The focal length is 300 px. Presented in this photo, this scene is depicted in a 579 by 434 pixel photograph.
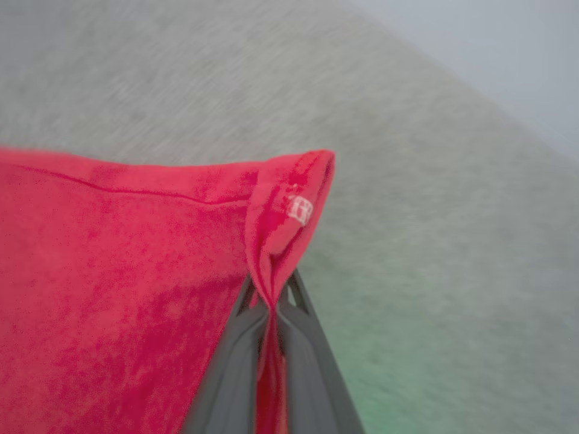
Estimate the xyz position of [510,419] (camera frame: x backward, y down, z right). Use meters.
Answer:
(-0.139, 0.092, 0.100)

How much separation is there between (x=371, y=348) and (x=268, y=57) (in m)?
0.16

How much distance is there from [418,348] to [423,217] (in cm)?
6.4

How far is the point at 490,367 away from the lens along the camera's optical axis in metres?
0.14

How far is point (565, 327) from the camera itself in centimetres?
15.9

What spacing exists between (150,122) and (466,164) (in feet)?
0.56

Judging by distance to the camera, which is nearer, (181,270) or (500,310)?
(181,270)

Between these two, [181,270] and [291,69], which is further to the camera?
[291,69]

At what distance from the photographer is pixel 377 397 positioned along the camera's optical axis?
5.10 inches

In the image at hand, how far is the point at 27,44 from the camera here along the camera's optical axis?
0.476ft

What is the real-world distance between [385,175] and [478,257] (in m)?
0.06

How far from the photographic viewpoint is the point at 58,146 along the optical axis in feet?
0.44

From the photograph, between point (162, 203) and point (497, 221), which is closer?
point (162, 203)

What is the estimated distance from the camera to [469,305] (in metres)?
0.15

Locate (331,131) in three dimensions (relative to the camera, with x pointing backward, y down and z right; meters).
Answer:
(-0.164, -0.046, 0.022)

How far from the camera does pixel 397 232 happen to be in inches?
6.07

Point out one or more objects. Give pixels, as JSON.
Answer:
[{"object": "garment", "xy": [60, 271]}]

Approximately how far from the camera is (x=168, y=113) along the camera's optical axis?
14.9 centimetres
